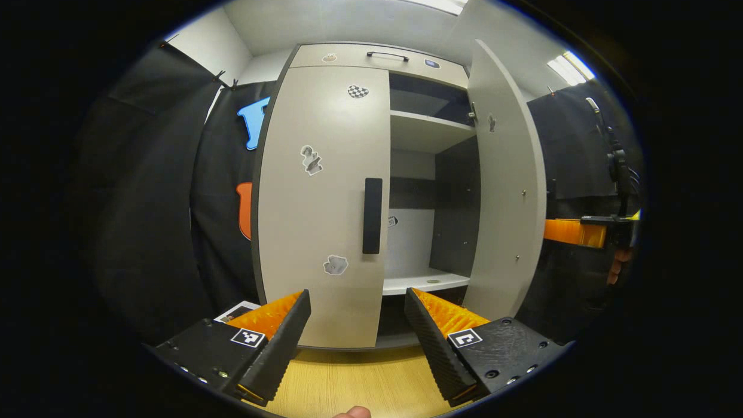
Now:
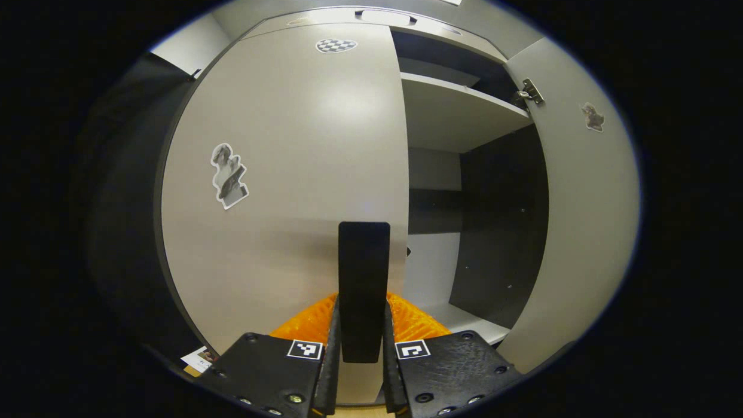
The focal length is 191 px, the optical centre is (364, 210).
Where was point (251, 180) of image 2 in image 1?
[325, 164]
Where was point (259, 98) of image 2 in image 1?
[324, 126]
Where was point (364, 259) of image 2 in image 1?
[373, 192]
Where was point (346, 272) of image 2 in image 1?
[366, 197]
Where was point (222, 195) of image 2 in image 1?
[308, 170]
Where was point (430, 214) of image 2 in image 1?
[414, 196]
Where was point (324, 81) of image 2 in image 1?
[355, 120]
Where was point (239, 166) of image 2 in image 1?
[318, 158]
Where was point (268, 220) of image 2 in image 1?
[332, 181]
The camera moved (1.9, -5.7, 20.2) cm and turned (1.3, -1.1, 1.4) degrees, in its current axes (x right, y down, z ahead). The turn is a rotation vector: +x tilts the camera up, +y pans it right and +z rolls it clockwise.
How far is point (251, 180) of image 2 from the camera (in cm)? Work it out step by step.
Match in image 1: (325, 164)
Lens distortion: too large to triangulate
Estimated depth ≈ 12.5 cm
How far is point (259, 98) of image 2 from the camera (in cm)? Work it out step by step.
Match in image 1: (324, 126)
Lens distortion: too large to triangulate
Estimated depth ≈ 12.3 cm
